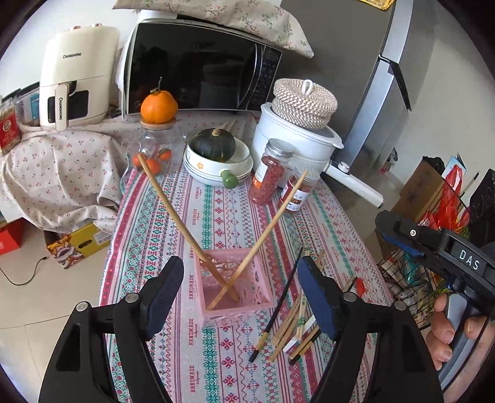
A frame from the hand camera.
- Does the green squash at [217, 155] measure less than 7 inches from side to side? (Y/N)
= Y
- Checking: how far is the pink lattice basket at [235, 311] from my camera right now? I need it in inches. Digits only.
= 6.6
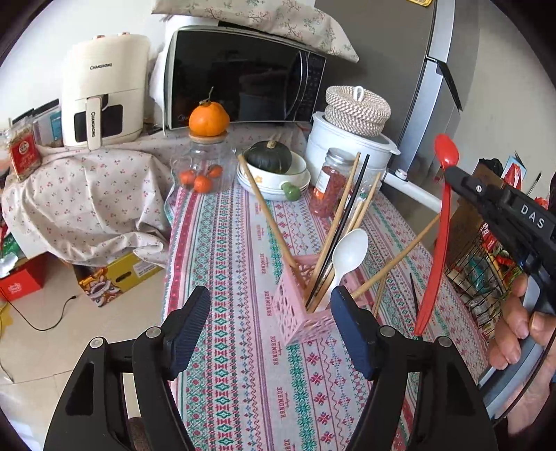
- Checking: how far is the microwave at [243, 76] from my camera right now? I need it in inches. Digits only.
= 16.6
